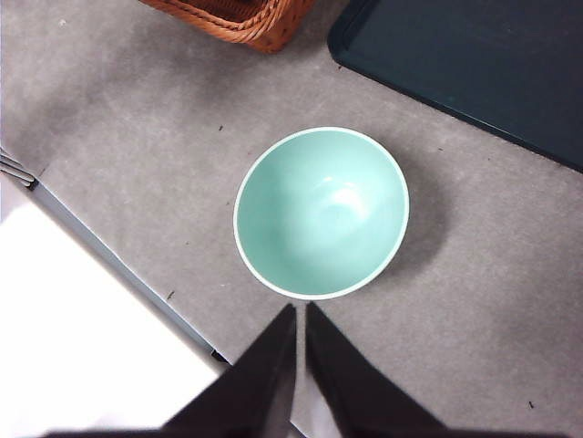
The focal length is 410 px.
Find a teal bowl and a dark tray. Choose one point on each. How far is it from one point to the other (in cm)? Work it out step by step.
Teal bowl: at (321, 216), depth: about 32.8 cm
Dark tray: at (498, 64), depth: about 31.6 cm
Gap in the image plane: about 17.8 cm
Depth gap = 32.8 - 31.6 = 1.2 cm
Distance = sqrt(gap in the image plane^2 + depth gap^2) = sqrt(17.8^2 + 1.2^2) = 17.8 cm
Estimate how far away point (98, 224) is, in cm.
40.0
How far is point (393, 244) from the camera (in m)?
0.27
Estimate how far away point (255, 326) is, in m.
0.32
